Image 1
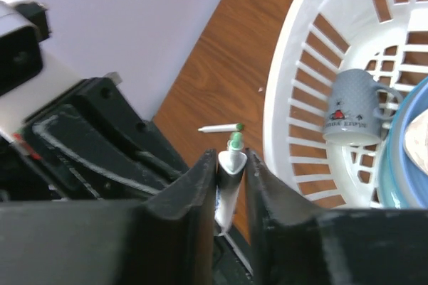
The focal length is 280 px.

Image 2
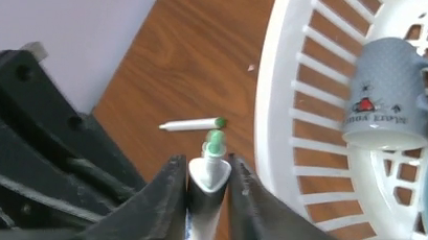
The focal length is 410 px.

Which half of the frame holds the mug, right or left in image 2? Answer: Right
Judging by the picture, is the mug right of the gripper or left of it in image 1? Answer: Right
